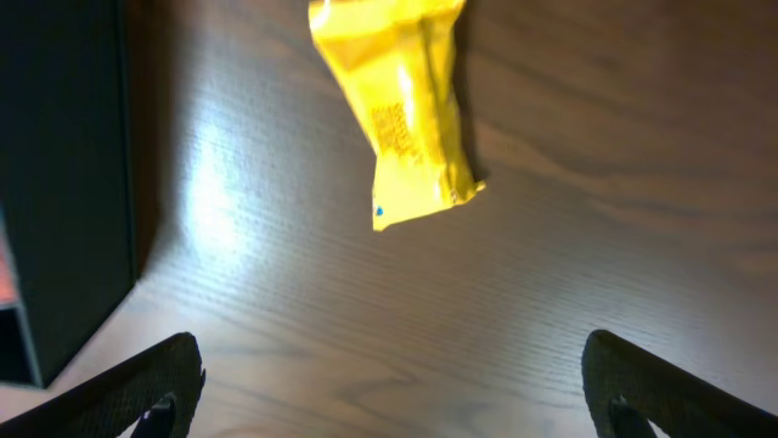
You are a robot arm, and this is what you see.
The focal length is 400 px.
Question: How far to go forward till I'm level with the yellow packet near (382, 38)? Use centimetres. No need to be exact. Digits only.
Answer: 11

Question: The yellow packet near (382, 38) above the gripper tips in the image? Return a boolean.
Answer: true

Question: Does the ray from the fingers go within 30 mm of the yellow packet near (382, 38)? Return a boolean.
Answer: false

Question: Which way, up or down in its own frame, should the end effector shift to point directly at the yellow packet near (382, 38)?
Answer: up

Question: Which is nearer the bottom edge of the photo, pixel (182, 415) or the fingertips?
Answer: pixel (182, 415)

